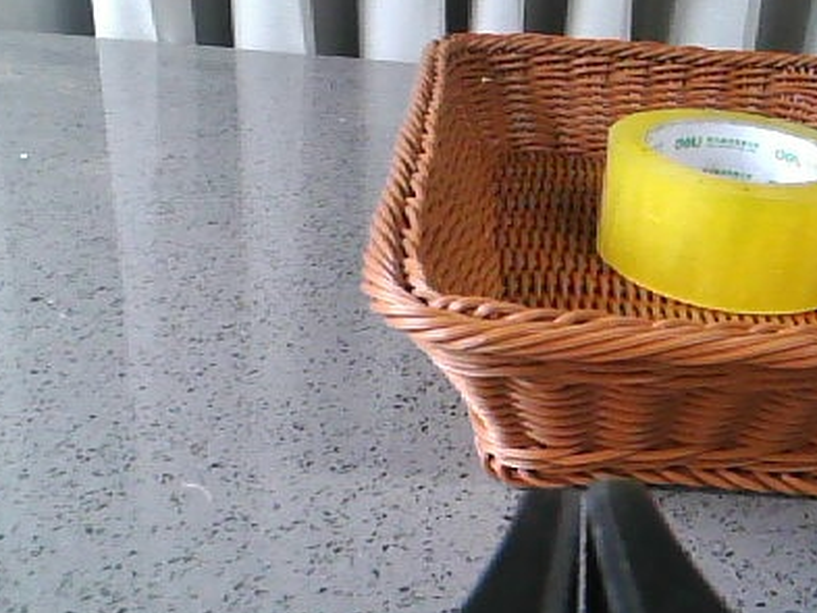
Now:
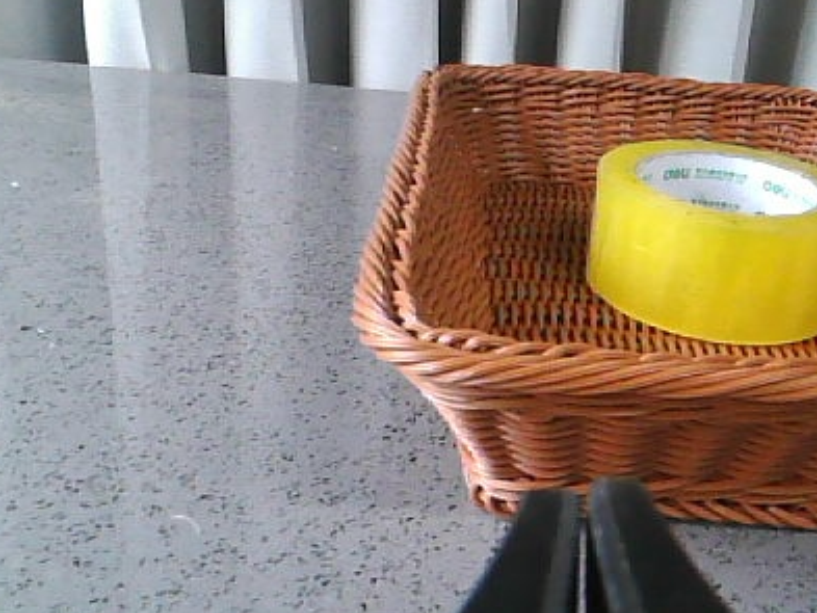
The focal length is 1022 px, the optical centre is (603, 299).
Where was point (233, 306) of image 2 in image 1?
[243, 277]
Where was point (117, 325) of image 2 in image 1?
[127, 295]
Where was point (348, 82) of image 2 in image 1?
[356, 53]
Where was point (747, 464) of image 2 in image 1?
[760, 432]
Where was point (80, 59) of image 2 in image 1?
[86, 31]
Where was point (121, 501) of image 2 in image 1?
[133, 470]
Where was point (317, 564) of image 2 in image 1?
[328, 531]
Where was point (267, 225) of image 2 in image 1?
[275, 196]
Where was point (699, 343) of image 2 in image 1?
[710, 312]
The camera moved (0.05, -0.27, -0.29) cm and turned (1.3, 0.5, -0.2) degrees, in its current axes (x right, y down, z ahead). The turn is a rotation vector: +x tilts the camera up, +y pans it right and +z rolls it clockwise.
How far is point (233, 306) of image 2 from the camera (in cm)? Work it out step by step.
Same point in image 1: (243, 277)
Lens distortion: small
Corrected for the turn = (243, 277) rotated by (-1.3, -0.5, 0.2) degrees = (233, 299)
Disparity in y = 299 - 306 = -7 px, too small to triangulate
Depth by eye ≈ 42.6 cm
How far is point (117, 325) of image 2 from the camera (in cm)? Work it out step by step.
Same point in image 1: (127, 295)
Lens distortion: small
Corrected for the turn = (127, 295) rotated by (-1.3, -0.5, 0.2) degrees = (116, 317)
Disparity in y = 317 - 325 = -8 px, too small to triangulate
Depth by eye ≈ 40.3 cm
